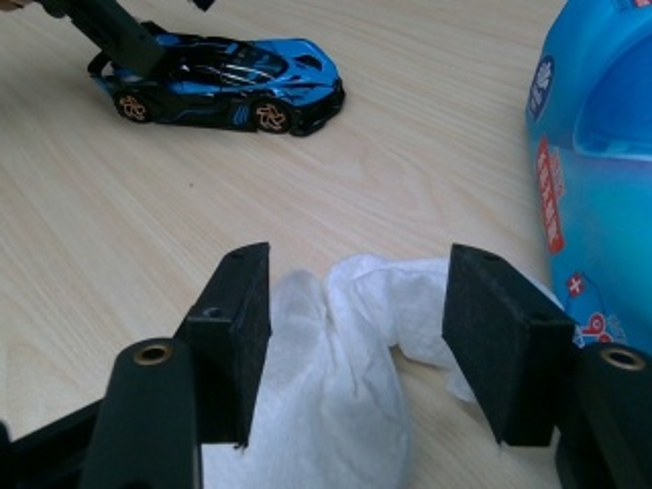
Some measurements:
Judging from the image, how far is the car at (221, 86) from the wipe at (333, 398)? 18.4 cm
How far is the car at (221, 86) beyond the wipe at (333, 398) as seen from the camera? 10.2 cm
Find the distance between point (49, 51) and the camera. 35.9 cm
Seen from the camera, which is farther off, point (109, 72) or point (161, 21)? point (161, 21)
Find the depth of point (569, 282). 14.5 cm
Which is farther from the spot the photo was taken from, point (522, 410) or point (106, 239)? point (106, 239)
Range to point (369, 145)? 23.9 cm
